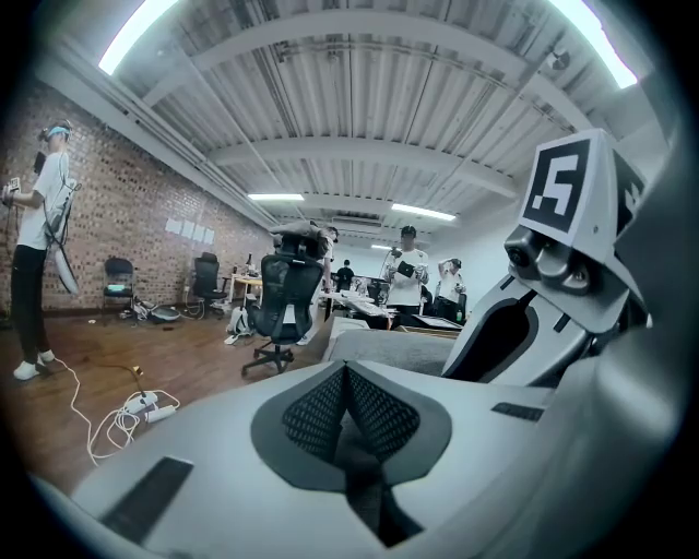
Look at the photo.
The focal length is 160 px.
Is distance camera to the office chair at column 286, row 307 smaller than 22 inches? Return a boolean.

False

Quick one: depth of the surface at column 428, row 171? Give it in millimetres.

2430

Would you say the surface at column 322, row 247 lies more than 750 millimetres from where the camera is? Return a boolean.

True

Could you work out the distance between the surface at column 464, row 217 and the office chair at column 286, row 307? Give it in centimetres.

450.3

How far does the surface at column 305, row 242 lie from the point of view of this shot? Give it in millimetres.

1219

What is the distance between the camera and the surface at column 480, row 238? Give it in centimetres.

302.5

